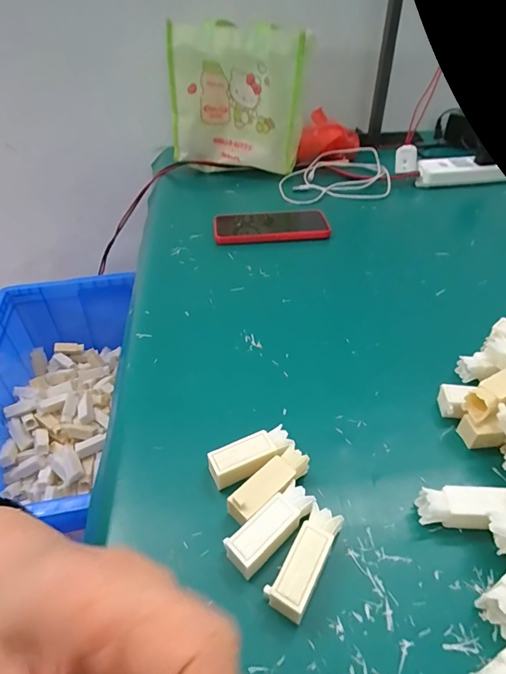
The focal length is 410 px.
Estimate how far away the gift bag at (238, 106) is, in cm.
71.1
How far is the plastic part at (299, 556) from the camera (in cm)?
24.2
